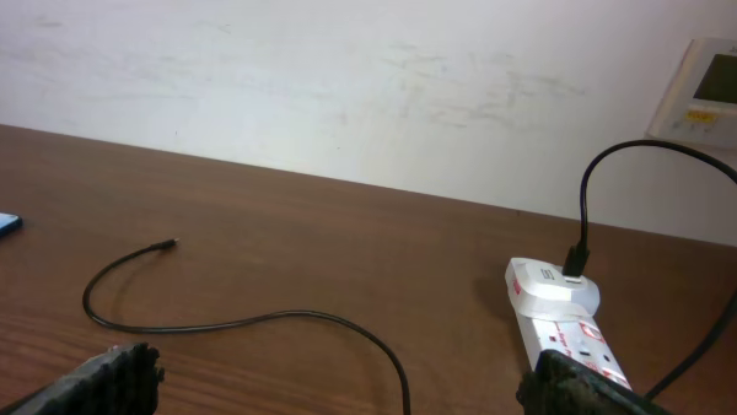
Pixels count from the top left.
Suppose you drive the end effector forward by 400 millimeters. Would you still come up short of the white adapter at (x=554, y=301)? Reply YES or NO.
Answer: NO
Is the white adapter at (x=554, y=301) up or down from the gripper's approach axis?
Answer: down
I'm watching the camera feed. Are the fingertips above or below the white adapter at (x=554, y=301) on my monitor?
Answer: below
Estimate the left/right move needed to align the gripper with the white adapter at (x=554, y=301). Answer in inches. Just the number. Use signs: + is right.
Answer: +7.0
